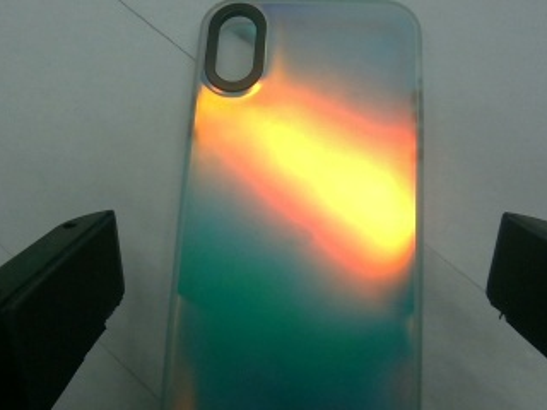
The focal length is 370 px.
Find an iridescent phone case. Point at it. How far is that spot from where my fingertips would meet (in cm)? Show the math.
Where the fingertips would meet: at (298, 233), depth ≈ 11.2 cm
Iridescent phone case: at (308, 222), depth ≈ 11.8 cm
Forward = object depth - fingertip depth = 11.8 - 11.2 = 0.6 cm
Right of the fingertips ≈ 0.4 cm
Down from the fingertips ≈ -0.3 cm
Total distance = √(forward² + right² + down²) = √(0.6² + 0.4² + (-0.3)²) = 0.8 cm
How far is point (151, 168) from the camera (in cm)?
12.5
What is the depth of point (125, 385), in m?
0.115
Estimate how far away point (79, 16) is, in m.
0.136
